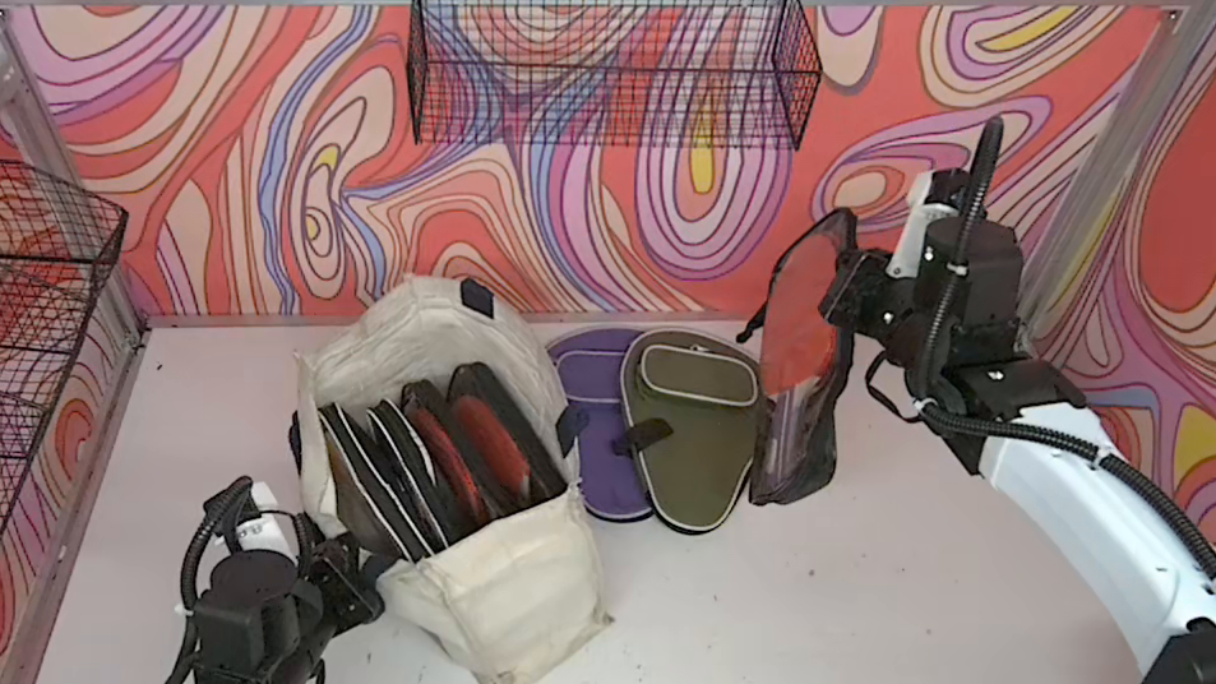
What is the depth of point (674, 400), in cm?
109.1
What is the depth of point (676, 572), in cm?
100.2
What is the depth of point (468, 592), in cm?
76.0
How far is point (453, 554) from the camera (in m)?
0.738
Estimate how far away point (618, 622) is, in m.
0.951
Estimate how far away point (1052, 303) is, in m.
1.217
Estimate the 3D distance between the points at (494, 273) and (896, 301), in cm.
60.1
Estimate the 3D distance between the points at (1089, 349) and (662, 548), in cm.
59.2
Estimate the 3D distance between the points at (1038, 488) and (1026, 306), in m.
0.764
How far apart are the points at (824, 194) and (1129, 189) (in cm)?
33.2
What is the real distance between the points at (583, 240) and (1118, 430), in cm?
66.4
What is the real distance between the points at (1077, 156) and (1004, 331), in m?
0.583
